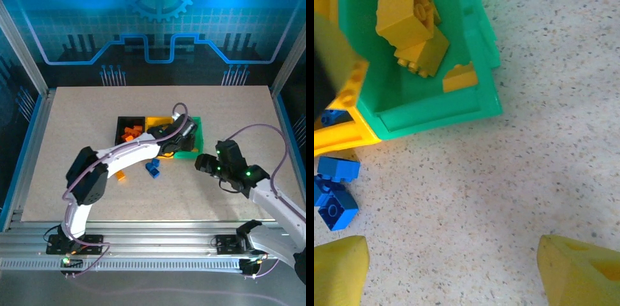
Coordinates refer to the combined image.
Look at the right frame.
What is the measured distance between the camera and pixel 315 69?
9.4 centimetres

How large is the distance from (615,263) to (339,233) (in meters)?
0.29

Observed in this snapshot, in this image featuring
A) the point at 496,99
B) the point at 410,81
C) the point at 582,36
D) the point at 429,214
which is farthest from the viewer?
the point at 410,81

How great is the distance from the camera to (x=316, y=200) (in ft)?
0.85

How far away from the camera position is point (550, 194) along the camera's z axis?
204 millimetres

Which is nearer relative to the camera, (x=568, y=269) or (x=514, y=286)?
(x=568, y=269)

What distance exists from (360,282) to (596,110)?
0.645ft

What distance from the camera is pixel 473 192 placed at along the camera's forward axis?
228 mm

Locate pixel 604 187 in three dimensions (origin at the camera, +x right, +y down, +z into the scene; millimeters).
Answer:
(102, 26, 192)

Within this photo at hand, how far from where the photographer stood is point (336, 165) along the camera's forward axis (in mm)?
254

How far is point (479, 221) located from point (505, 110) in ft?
0.33

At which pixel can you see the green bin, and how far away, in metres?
(436, 108), 0.206 metres

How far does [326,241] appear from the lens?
28.8cm

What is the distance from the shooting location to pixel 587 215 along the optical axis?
0.635ft

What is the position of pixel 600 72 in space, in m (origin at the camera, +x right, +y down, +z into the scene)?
(0.104, -0.063, 0.203)

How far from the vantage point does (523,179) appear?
0.21 meters

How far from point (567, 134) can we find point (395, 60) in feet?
0.61

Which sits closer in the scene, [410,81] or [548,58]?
[548,58]
